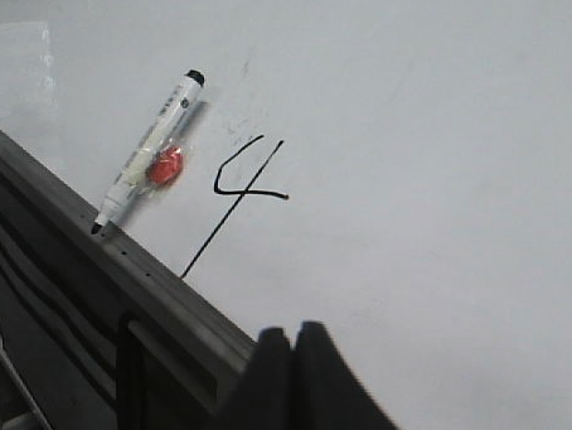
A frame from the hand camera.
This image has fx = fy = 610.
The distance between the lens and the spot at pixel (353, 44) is 39.5 centimeters.
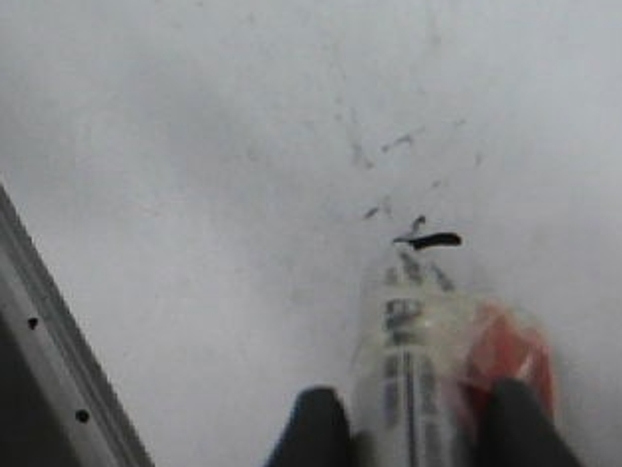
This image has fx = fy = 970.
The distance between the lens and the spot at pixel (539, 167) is 18.0 centimeters.
